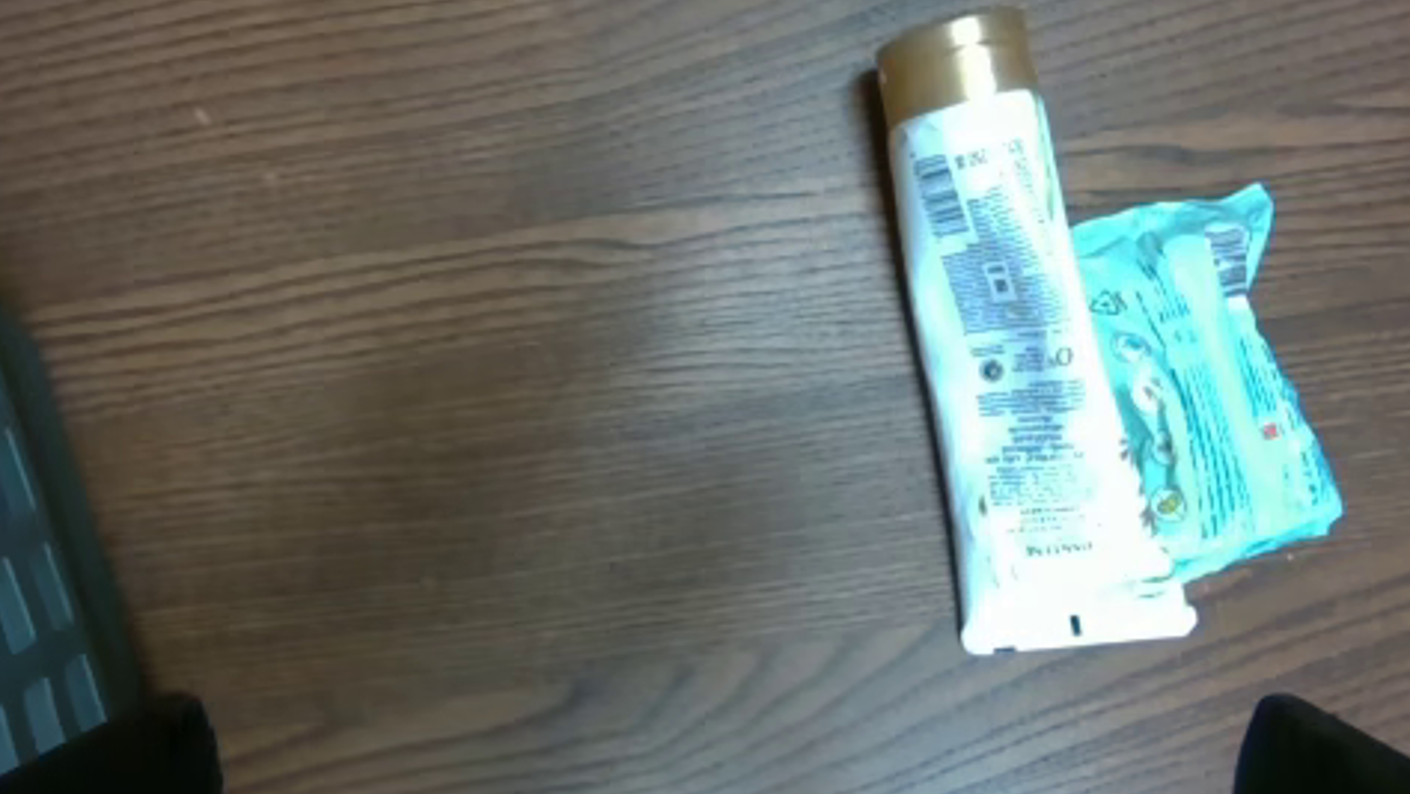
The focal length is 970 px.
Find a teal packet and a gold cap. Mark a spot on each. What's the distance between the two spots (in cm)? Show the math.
Teal packet: pixel (1224, 447), depth ≈ 31.8 cm
Gold cap: pixel (953, 60), depth ≈ 29.3 cm
Offset in the image plane ≈ 15.3 cm
Depth offset = 31.8 - 29.3 = 2.5 cm
Distance = sqrt(offset in the image plane^2 + depth offset^2) = sqrt(15.3^2 + 2.5^2) = 15.5 cm
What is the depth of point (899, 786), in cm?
35.7
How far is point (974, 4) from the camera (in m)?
0.334
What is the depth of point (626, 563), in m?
0.347
